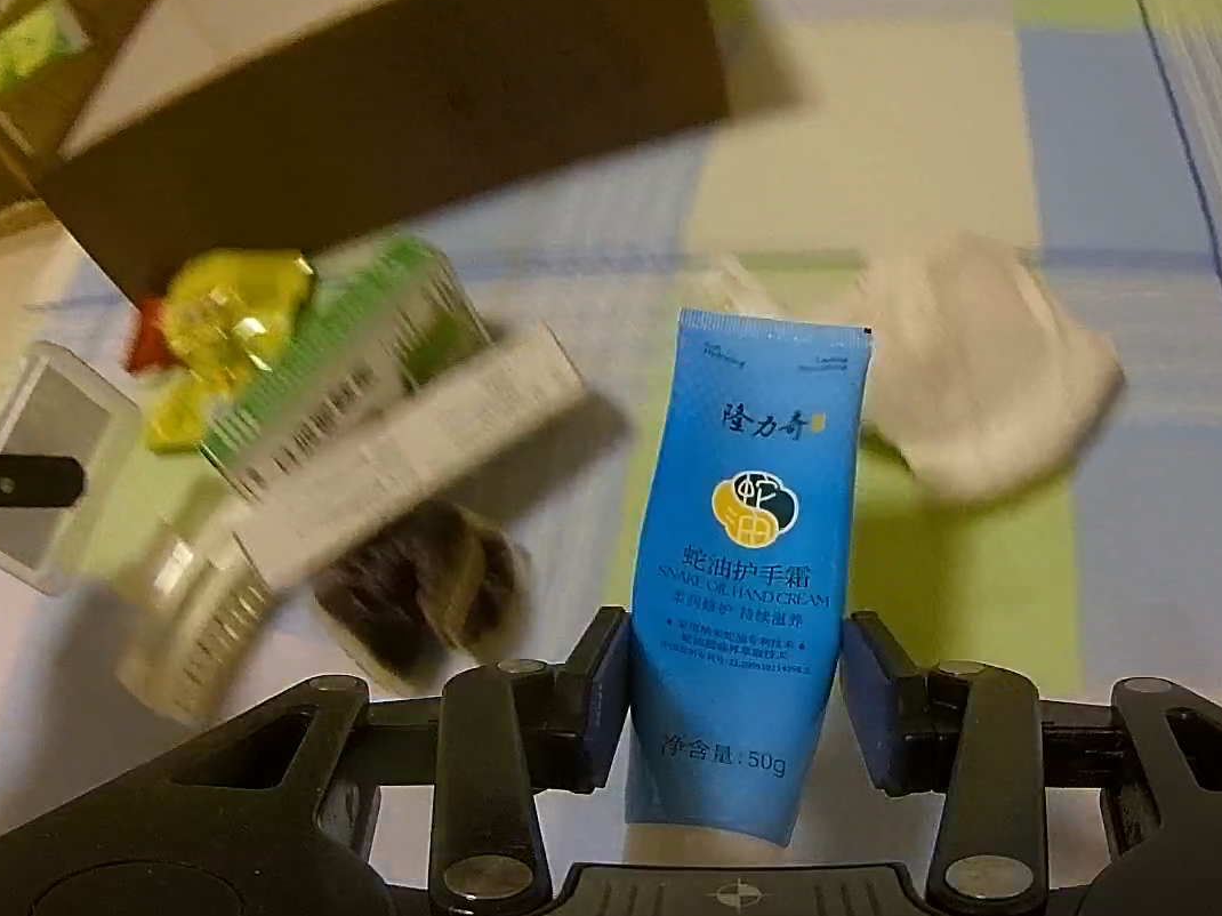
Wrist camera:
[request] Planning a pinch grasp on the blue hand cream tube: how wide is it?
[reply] 3.7 cm
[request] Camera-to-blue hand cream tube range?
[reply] 15.2 cm
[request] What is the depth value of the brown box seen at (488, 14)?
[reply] 31.3 cm
